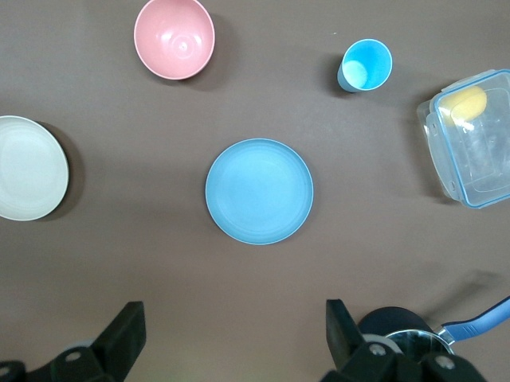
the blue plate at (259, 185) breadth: 20 cm
